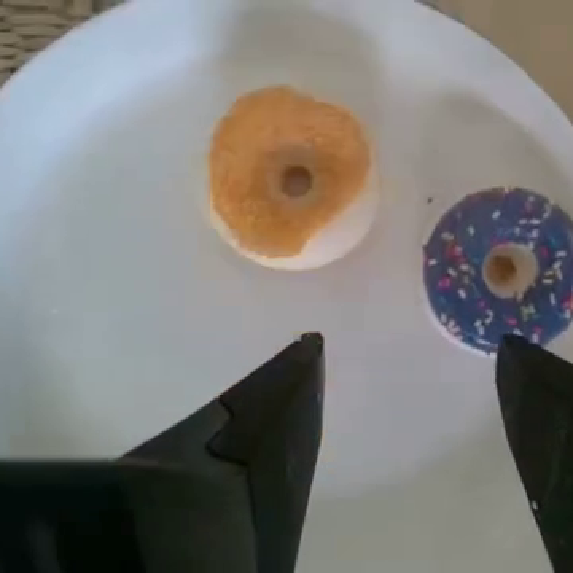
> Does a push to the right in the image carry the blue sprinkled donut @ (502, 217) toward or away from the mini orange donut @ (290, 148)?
away from
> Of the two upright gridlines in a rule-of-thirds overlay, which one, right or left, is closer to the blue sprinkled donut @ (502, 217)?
right
